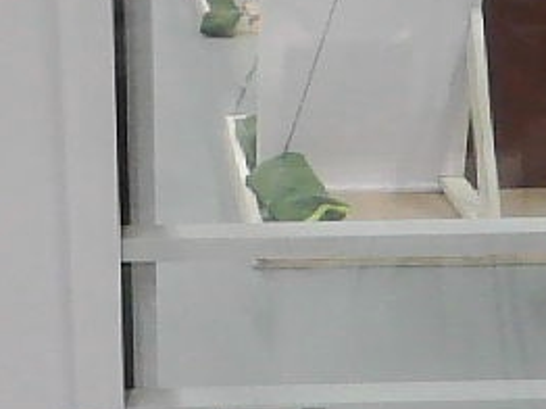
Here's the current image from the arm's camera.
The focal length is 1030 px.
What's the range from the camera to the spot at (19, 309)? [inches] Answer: 14.4 inches
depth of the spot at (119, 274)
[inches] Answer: 14.8 inches
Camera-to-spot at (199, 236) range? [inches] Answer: 15.5 inches
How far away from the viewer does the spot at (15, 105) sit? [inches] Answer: 13.5 inches
